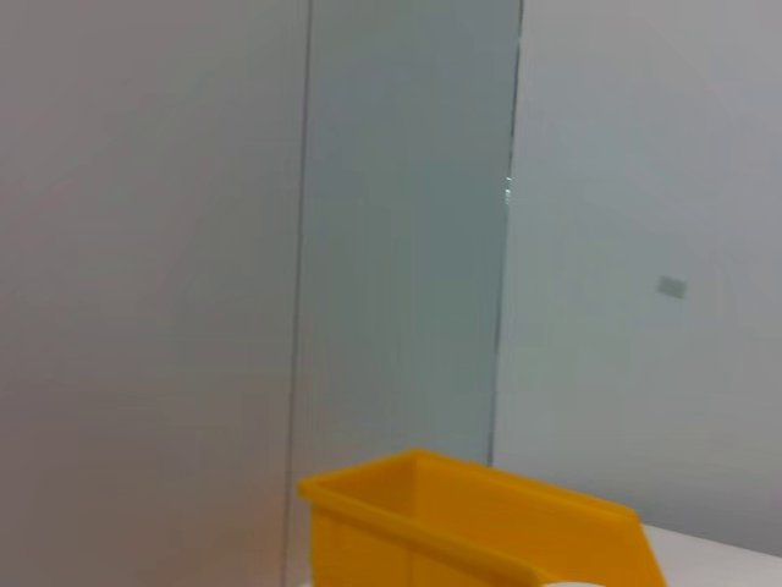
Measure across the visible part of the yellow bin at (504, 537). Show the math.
Actual span: about 21.8 cm
Opposite edges: (312, 518), (637, 518)
Span in the image = 637 - 312 = 325 px
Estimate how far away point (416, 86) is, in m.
0.722
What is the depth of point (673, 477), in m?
0.888
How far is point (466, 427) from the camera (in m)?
0.886
